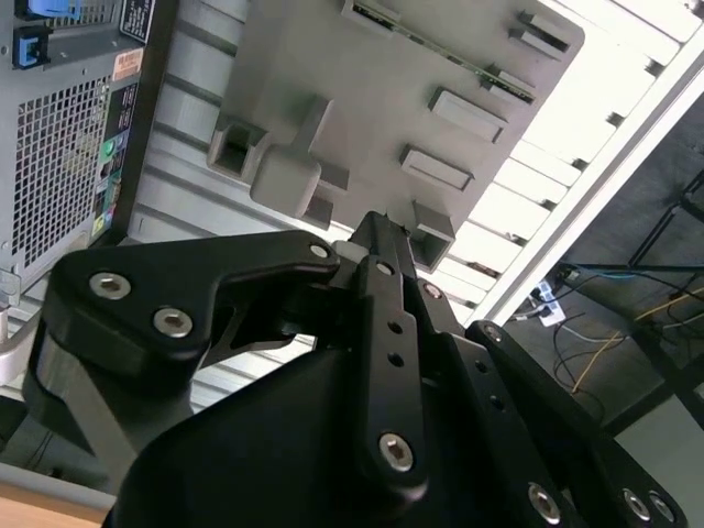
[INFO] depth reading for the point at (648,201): 1230 mm
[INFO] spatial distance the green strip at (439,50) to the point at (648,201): 1219 mm
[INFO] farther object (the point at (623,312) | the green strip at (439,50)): the point at (623,312)
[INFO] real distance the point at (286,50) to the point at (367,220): 203 mm
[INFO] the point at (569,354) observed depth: 1502 mm
